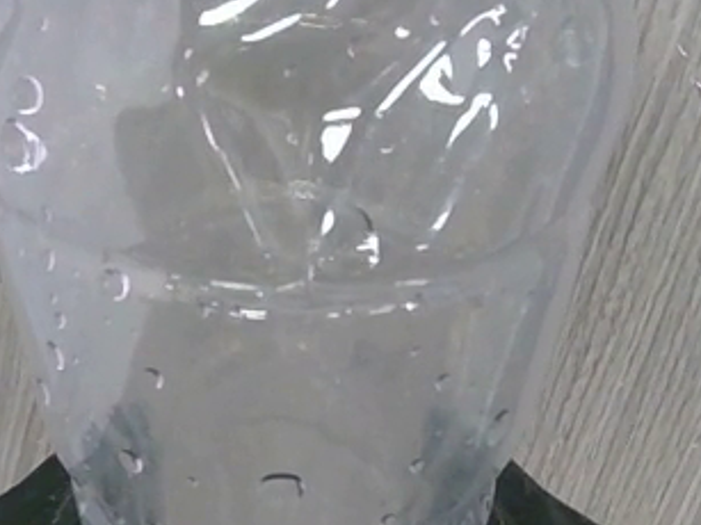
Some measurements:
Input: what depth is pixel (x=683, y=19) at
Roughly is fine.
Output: The depth is 26 centimetres.
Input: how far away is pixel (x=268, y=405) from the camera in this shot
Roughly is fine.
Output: That's 7 centimetres.
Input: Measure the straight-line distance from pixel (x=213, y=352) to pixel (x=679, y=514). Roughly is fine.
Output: Close to 23 centimetres.
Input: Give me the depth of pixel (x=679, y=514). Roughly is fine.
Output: It's about 27 centimetres away.
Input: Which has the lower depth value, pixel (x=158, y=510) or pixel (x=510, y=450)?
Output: Should be pixel (x=158, y=510).
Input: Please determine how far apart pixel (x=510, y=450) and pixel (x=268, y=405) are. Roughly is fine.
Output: Straight line: 22 centimetres.
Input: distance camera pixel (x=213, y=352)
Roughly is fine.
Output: 7 centimetres or so.
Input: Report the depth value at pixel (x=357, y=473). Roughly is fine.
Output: Approximately 8 centimetres.
